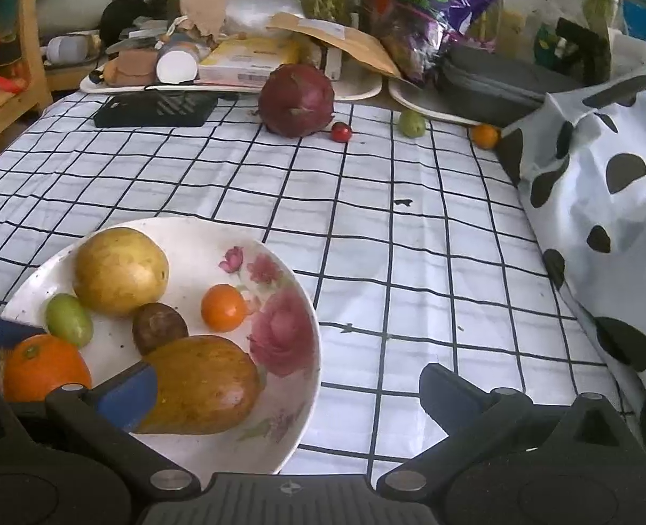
point (x=482, y=259) distance from viewpoint: 0.294 metres
spatial distance point (x=546, y=166) to point (x=505, y=26): 0.468 metres
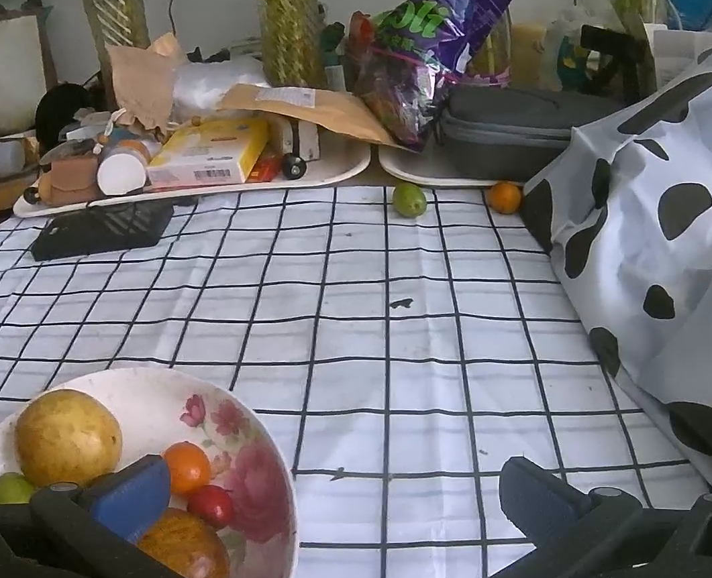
point (x=291, y=389) distance from viewpoint: 0.288 metres
spatial distance point (x=653, y=79) to point (x=576, y=574): 0.544 metres
